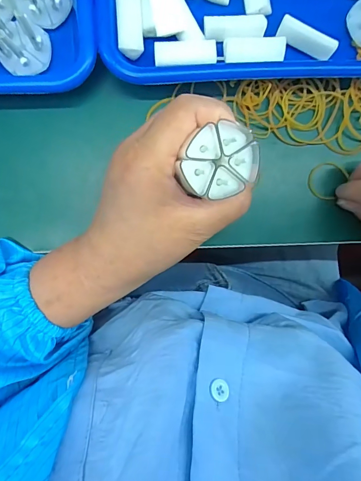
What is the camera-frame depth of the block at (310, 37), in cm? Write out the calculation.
Edge pixels: (279, 25), (333, 53)
Real span across the line of sight ≈ 4.7 cm
Span in pixels = sqrt((333 - 279)^2 + (53 - 25)^2) = 61 px
Focal length ≈ 350 px
Depth = focal length * real span / span in pixels = 350 * 4.7 / 61 = 27.0 cm
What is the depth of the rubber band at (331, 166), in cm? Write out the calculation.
Edge pixels: (336, 164), (315, 196)
Real span across the line of sight ≈ 3.2 cm
Span in pixels = sqrt((336 - 315)^2 + (196 - 164)^2) = 38 px
Depth = focal length * real span / span in pixels = 350 * 3.2 / 38 = 29.5 cm
